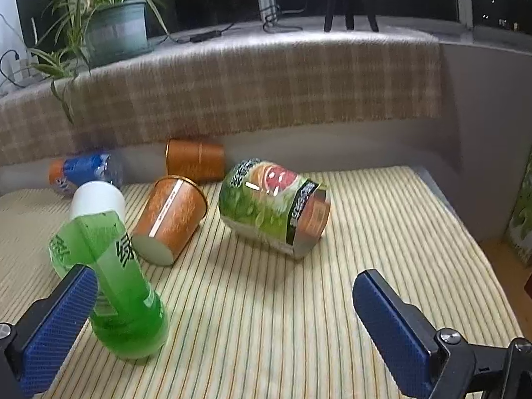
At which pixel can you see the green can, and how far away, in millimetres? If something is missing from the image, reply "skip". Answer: x=270, y=209, 288 mm
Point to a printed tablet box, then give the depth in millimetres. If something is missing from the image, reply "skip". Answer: skip
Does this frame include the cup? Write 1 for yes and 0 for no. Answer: 1
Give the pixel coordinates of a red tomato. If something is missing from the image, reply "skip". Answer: skip
